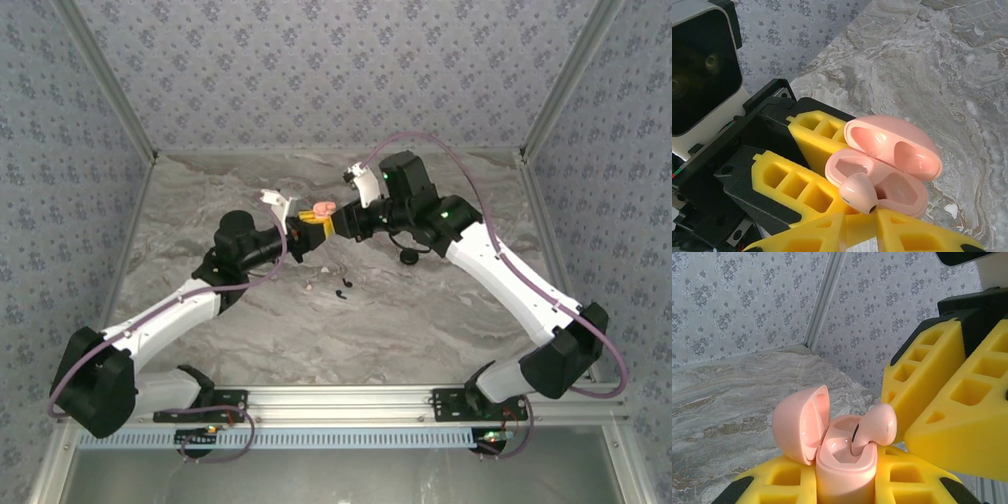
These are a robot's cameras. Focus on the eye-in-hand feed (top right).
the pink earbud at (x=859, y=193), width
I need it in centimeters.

1.2 centimeters.

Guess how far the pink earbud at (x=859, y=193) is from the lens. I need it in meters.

0.087 meters.

